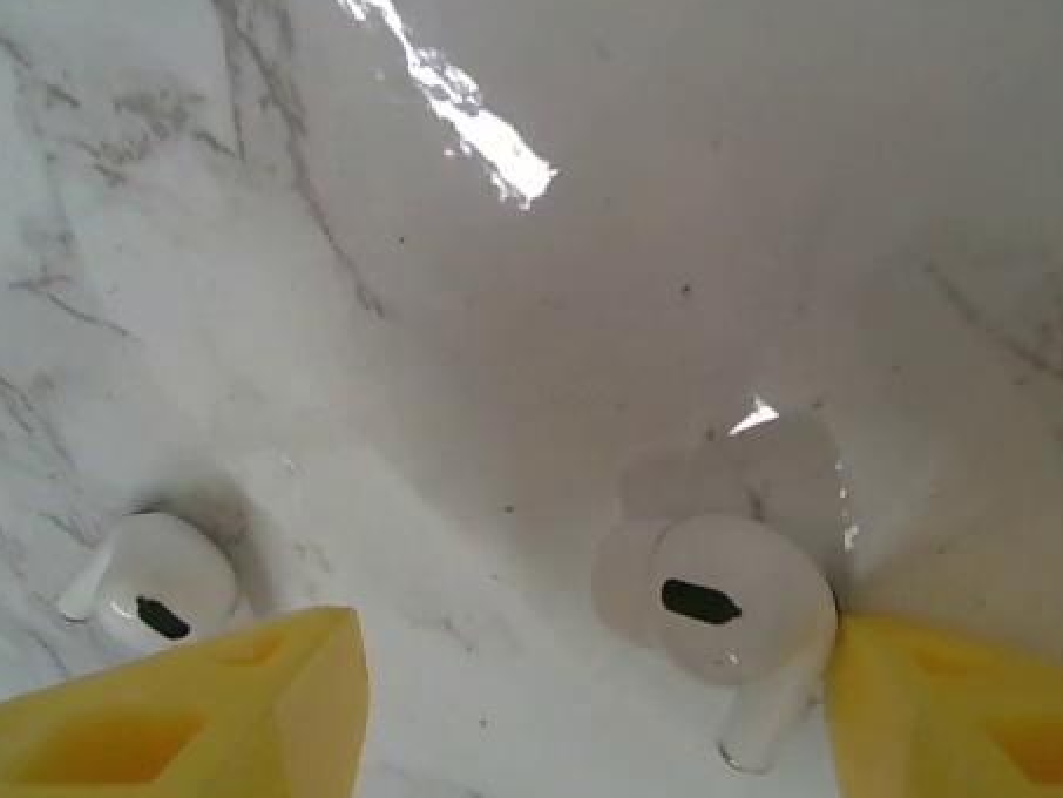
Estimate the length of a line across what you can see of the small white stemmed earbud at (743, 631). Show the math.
Physical span: about 2.4 cm
Opposite edges: (645, 522), (807, 702)
Span in the image = sqrt((807 - 645)^2 + (702 - 522)^2) = 242 px
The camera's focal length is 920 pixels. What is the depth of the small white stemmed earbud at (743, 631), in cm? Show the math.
Distance = focal length * physical span / span in the image = 920 * 2.4 / 242 = 9.1 cm
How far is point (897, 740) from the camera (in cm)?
7.3
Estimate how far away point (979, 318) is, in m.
0.074
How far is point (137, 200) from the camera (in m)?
0.101
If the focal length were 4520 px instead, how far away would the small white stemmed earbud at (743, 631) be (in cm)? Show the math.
Distance = focal length * physical span / span in the image = 4520 * 2.4 / 242 = 44.8 cm
